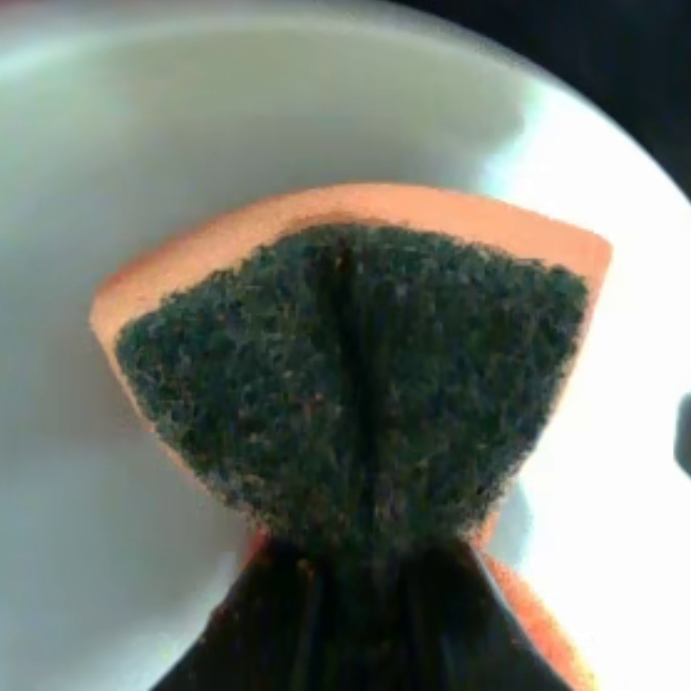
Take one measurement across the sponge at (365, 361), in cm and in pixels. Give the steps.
Physical size ~ 5.1 cm
Opposite edges: (117, 272), (543, 425)
Size in the image = sqrt((543 - 117)**2 + (425 - 272)**2) = 453 px
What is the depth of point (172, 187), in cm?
10.2
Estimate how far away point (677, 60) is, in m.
0.15
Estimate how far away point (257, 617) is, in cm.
6.4
